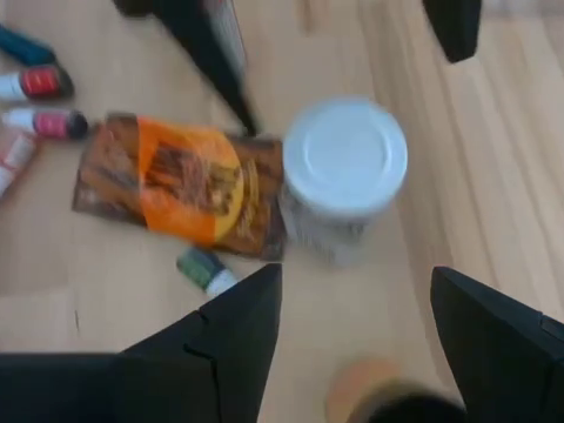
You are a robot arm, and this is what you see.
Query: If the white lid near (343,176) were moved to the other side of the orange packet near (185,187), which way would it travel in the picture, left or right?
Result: left
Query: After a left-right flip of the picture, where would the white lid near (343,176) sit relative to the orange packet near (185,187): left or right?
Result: left
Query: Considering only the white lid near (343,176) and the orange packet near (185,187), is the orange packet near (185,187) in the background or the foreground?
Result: the background
